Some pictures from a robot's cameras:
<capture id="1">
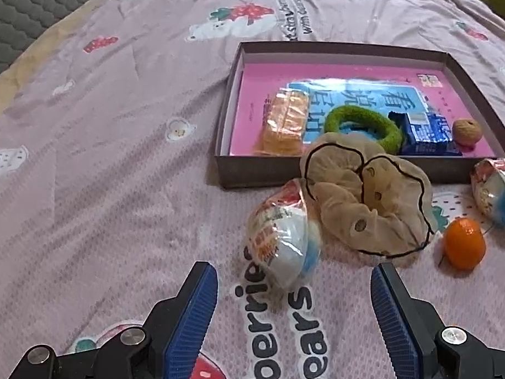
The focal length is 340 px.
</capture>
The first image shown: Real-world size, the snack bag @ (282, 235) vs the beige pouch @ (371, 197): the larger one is the beige pouch.
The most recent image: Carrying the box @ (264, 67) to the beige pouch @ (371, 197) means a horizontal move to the right in the frame.
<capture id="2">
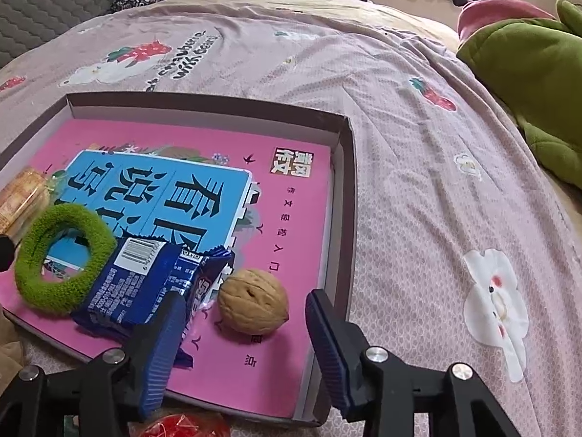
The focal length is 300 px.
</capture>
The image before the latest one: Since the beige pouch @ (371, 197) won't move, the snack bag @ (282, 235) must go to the right in the image to meet it.
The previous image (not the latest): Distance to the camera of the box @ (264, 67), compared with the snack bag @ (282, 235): farther.
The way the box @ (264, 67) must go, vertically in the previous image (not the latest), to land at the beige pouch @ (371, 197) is down.
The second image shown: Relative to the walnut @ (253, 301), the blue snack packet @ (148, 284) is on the left in the image.
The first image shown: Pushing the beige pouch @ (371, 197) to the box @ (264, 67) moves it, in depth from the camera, farther
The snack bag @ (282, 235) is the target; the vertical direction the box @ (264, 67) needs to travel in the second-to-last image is down.
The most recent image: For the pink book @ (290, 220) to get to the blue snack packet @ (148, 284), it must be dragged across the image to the left.
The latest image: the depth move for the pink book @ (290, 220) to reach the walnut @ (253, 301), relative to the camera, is closer
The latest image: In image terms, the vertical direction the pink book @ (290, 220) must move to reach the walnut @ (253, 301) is down.
